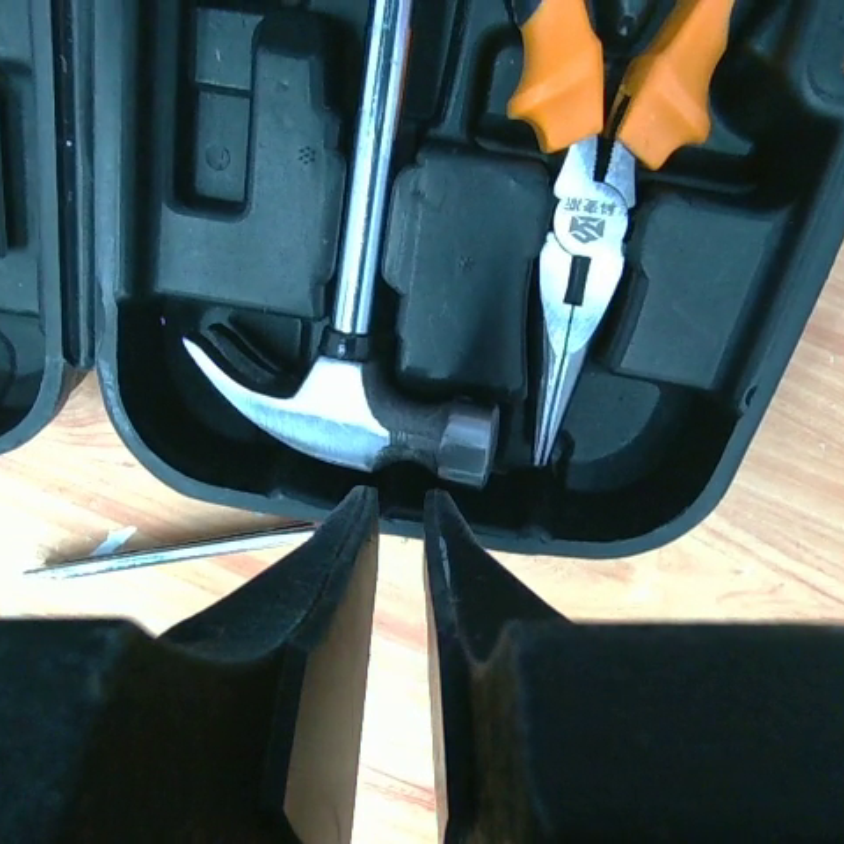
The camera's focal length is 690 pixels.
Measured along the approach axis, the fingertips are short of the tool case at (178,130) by 5 cm.
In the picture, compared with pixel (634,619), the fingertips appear higher.
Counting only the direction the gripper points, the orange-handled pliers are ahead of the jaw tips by 5 cm.
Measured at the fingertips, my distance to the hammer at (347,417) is 2 cm.
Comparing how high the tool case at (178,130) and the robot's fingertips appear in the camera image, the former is higher.
